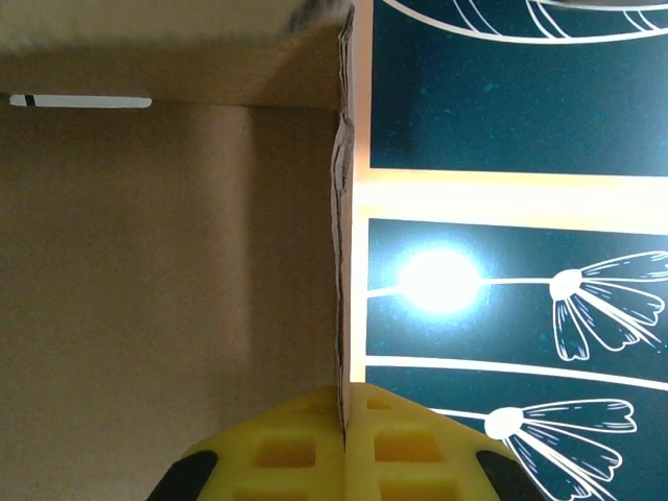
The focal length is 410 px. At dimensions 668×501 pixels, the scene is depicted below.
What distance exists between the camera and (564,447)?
0.38 meters

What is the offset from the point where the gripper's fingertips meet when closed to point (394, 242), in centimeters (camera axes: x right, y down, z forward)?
(5.1, -4.5, 27.0)

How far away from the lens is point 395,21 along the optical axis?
0.31m

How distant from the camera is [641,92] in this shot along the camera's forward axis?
0.28 metres

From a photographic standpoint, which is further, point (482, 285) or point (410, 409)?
point (482, 285)

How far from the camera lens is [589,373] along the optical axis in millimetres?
355

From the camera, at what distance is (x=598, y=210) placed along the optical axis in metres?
0.31

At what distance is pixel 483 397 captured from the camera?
388mm

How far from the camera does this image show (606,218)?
314 millimetres

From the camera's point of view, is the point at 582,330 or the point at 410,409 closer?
the point at 410,409

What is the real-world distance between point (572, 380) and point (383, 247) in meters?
0.20

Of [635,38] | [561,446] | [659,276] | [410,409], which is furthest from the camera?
[561,446]

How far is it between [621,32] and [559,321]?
0.718 feet

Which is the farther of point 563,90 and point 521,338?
point 521,338

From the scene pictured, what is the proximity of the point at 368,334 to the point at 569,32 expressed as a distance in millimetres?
288

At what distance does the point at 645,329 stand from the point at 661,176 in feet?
0.41

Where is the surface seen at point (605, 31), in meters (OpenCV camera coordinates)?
(0.185, -0.152, 0.278)

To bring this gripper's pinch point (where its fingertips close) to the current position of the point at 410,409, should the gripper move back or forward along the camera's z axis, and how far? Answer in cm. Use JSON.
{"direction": "back", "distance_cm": 1.7}

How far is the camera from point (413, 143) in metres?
0.33

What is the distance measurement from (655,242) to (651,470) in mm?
215

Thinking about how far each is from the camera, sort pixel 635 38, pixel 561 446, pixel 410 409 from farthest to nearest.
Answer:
pixel 561 446
pixel 635 38
pixel 410 409

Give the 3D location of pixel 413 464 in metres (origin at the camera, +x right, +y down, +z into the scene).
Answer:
(0.012, 0.031, 0.060)

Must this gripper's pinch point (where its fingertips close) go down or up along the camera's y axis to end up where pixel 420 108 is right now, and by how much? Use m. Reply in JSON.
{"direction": "up", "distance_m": 0.150}

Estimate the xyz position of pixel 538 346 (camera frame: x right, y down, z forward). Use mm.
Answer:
(179, 80, 359)

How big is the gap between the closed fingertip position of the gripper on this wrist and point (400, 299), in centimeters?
29.1

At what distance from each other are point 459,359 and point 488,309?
57 mm

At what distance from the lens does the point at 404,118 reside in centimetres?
32.8
